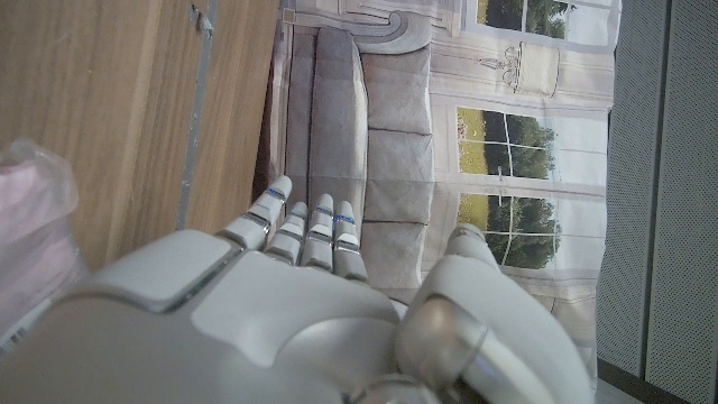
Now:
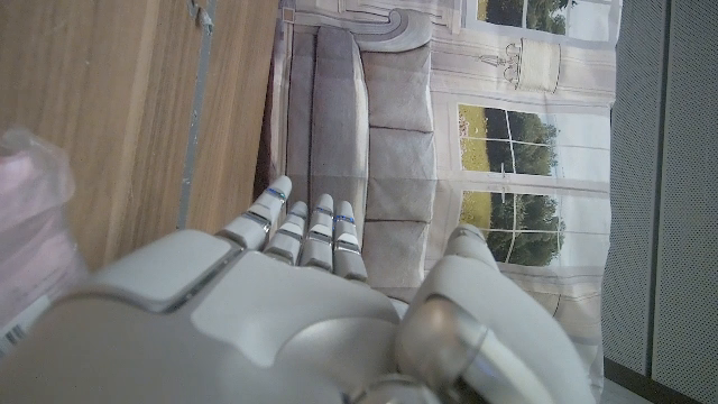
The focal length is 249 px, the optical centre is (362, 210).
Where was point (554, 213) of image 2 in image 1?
[551, 217]
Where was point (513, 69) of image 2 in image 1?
[512, 72]
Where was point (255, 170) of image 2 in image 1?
[254, 170]
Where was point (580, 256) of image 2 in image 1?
[576, 259]
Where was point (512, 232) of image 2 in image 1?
[508, 235]
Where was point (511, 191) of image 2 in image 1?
[507, 194]
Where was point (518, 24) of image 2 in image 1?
[518, 27]
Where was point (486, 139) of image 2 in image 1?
[484, 142]
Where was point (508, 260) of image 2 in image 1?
[504, 263]
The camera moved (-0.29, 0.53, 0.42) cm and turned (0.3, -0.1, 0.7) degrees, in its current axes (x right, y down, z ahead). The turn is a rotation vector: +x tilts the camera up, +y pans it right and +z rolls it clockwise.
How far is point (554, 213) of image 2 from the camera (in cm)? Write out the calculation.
In image 1: (551, 217)
Lens distortion: small
Corrected for the turn = (551, 217) rotated by (-0.3, 0.1, -0.7) degrees = (552, 216)
Disparity in y = 216 − 213 = 3 px, too small to triangulate
Depth by eye ≈ 59.4 cm
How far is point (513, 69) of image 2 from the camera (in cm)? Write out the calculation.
In image 1: (512, 72)
Lens distortion: small, but non-square pixels can throw off triangulation
Depth by eye ≈ 61.5 cm
